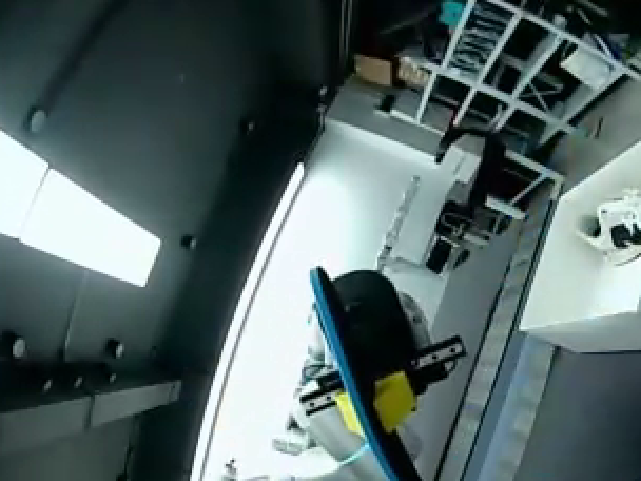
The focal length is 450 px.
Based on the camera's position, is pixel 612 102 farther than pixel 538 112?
No

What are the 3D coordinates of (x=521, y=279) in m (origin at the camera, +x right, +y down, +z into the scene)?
(0.639, 0.116, 1.306)

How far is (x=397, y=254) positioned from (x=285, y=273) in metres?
1.318

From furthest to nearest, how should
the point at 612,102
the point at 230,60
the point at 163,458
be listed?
the point at 163,458, the point at 230,60, the point at 612,102

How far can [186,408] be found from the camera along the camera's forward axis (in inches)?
184.15

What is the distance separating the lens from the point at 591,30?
8.365ft

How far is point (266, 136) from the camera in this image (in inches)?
206.22

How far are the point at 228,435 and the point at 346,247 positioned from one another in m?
2.434

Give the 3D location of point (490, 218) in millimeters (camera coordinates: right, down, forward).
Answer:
(1536, -230, 3865)

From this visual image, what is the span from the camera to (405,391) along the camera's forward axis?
0.256 meters

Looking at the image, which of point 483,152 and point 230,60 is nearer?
point 483,152

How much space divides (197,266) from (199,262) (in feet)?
0.171

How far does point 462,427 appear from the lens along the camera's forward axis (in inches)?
51.42

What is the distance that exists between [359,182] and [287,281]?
4.408 ft

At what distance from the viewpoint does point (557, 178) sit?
3388 mm

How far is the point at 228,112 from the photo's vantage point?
454.1 cm

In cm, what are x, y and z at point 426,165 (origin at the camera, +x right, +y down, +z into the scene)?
(113.4, -84.3, 478.8)

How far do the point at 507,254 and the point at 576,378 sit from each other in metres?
0.931

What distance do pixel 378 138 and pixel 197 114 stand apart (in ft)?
7.017

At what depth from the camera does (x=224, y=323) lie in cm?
483.4

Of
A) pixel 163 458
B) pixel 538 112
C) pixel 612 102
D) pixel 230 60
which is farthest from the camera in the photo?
pixel 163 458

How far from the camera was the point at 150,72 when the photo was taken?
307.8cm

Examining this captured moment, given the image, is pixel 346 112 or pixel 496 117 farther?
pixel 346 112
